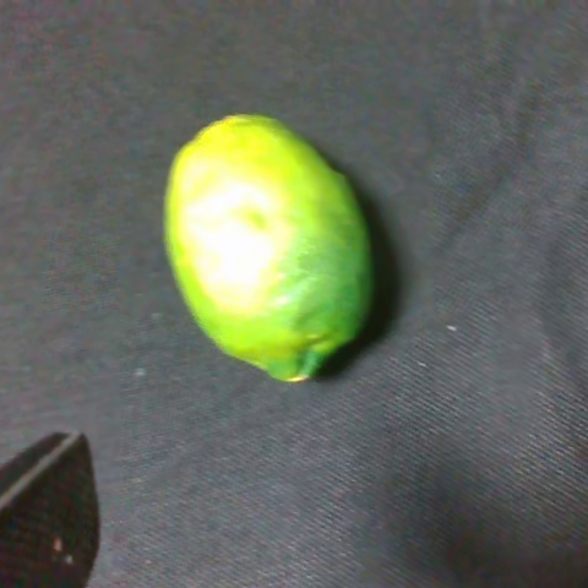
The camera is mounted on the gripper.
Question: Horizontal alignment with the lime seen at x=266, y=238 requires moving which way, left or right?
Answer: Hmm, left.

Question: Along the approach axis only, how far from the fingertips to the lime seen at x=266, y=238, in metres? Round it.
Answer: 0.10 m forward.

